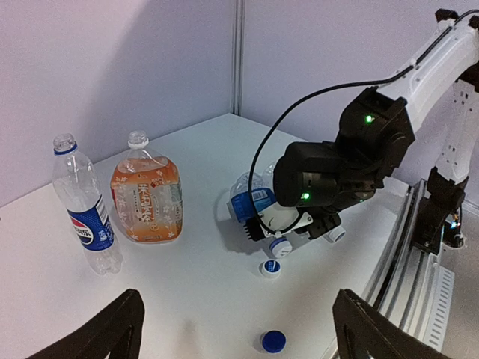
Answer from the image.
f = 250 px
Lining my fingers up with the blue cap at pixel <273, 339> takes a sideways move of 4.6 cm to the right.
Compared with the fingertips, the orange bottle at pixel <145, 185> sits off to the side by 14.1 cm to the left.
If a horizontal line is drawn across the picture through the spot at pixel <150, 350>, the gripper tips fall above it.
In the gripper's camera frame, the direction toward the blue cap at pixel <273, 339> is down.
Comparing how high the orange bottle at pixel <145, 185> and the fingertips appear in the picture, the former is higher.
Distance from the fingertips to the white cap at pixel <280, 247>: 31.9 cm.
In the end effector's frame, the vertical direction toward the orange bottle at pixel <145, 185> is down.
